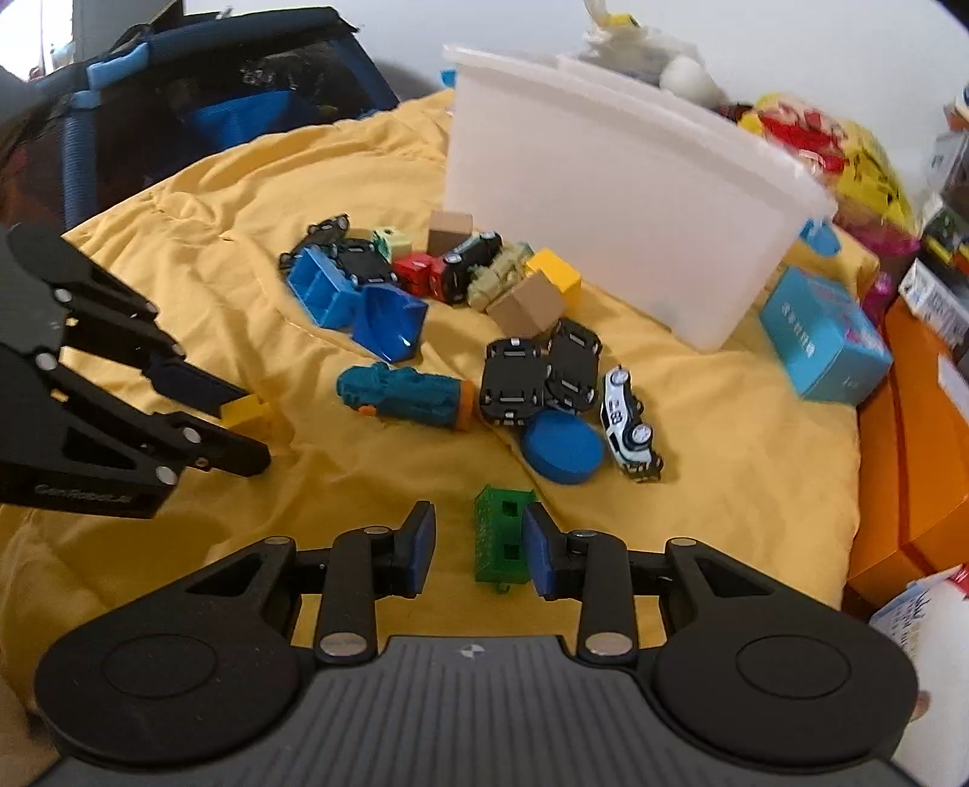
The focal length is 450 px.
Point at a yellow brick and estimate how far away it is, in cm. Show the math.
Location: (546, 261)
Opposite edges: (534, 255), (580, 296)
Apparent size = sqrt((580 - 534)**2 + (296 - 255)**2) = 62 px
True size ~ 3.8 cm
Depth = focal length * true size / apparent size = 450 * 3.8 / 62 = 27.6 cm
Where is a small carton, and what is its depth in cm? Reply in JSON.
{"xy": [833, 353], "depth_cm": 25.8}
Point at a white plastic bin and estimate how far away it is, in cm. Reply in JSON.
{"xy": [671, 209], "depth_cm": 23.6}
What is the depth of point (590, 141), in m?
0.23
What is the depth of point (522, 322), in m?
0.25
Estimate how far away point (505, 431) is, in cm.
21.2
